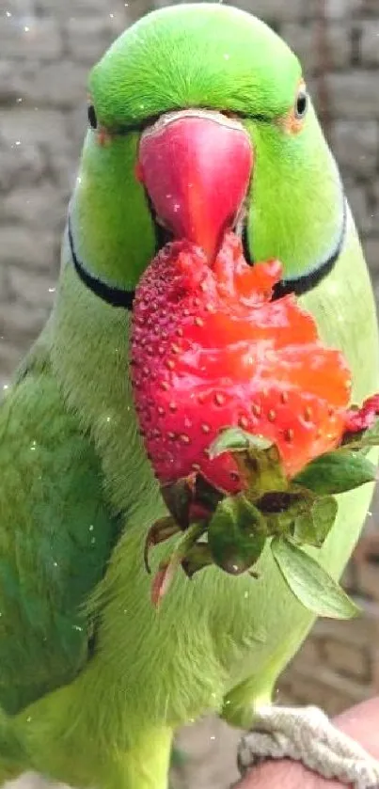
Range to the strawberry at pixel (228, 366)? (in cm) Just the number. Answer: 23.6
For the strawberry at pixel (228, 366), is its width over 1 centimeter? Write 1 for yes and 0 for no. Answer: 1
